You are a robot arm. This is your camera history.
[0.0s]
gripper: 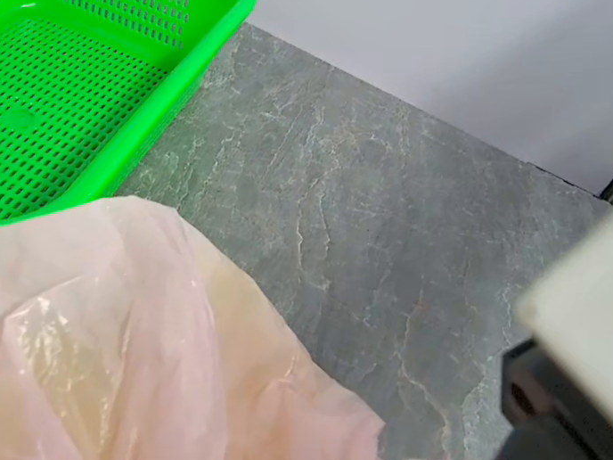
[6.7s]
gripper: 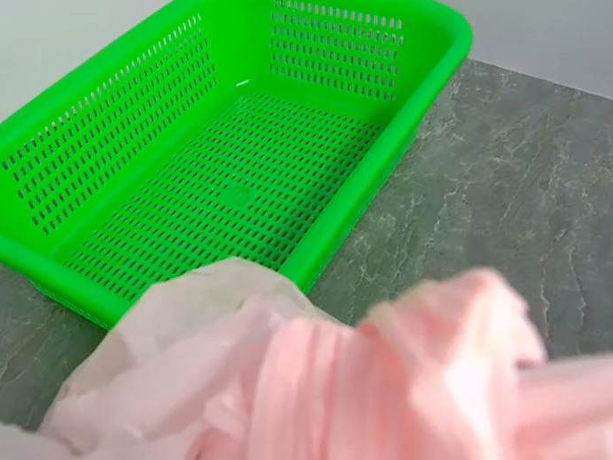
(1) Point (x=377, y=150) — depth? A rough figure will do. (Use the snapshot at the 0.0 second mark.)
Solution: About 575 millimeters.
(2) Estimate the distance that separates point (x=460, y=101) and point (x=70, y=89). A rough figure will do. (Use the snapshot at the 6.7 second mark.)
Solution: About 356 millimeters.
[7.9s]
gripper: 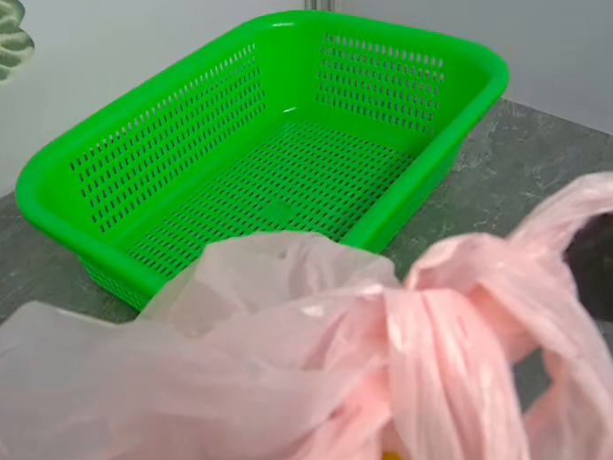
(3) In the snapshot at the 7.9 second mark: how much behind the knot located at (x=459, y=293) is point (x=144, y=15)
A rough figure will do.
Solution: About 561 millimeters.
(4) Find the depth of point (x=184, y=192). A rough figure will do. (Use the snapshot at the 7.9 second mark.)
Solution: About 565 millimeters.
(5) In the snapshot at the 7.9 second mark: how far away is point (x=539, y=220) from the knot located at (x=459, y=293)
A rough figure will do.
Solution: About 21 millimeters.
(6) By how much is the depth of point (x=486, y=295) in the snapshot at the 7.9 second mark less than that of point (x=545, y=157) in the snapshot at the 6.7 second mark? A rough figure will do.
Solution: 424 millimeters.
